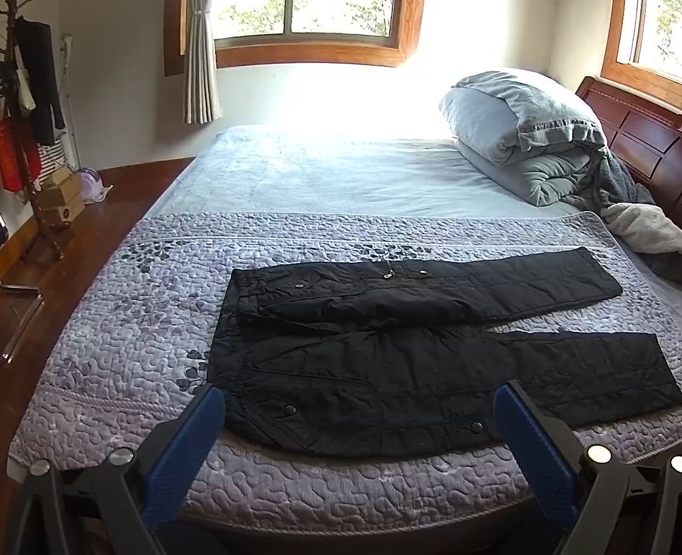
For this photo, is the rolled grey duvet at (519, 129) or the surface at (99, 182) closer to the camera?
=> Between the rolled grey duvet at (519, 129) and the surface at (99, 182), the lens is nearest to the rolled grey duvet at (519, 129).
Does the camera see the surface at (635, 169) at a greater distance than the surface at (480, 282)? Return a boolean.
=> True
Which is closer to the camera if you compare the surface at (265, 150) and the surface at (170, 119)?
=> Comparing how far the surface at (265, 150) and the surface at (170, 119) are from the camera, the nearer is the surface at (265, 150).
Give me the range from the camera to the surface at (159, 96). I need it in m.
=> The range from the camera to the surface at (159, 96) is 1.836 metres.
What's the spatial distance between the surface at (265, 150) and the rolled grey duvet at (519, 129)? I need it in m.
=> In the real scene, the surface at (265, 150) and the rolled grey duvet at (519, 129) are separated by 0.994 metres, point to point.
